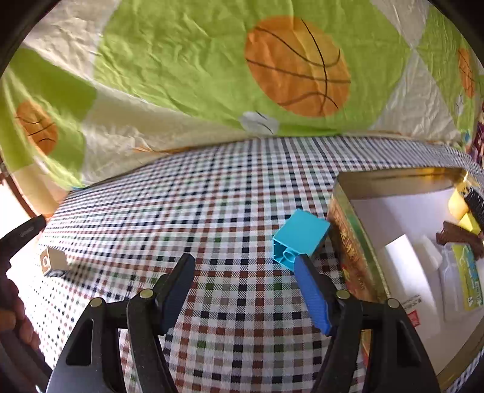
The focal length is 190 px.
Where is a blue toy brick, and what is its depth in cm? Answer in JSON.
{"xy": [303, 232], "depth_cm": 13.5}
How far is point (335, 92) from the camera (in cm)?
21.4
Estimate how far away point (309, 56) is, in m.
0.177
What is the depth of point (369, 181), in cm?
15.0
